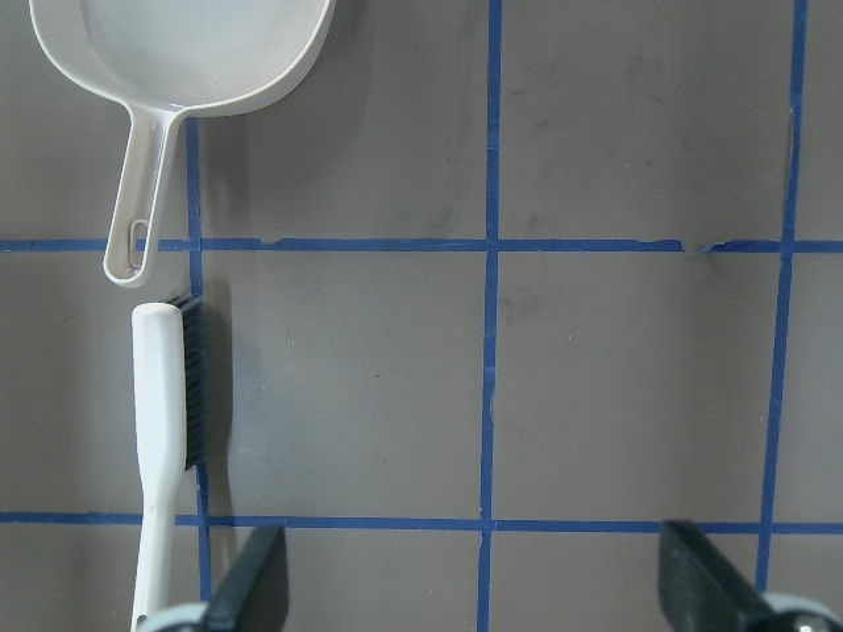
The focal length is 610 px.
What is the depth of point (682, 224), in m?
0.490
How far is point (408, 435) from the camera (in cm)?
51.7
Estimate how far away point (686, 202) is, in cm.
48.8
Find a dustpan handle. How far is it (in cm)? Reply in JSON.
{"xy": [148, 165], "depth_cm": 44.9}
